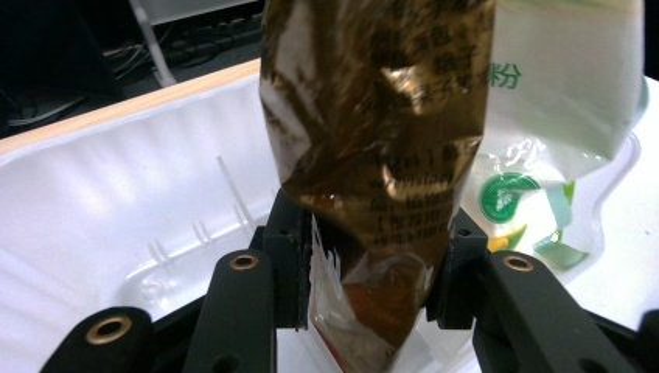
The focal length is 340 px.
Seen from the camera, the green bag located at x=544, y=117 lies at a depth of 0.120 meters.
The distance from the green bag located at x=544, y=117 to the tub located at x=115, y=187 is 0.182 meters.
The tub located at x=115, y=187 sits 0.156 meters from the camera.
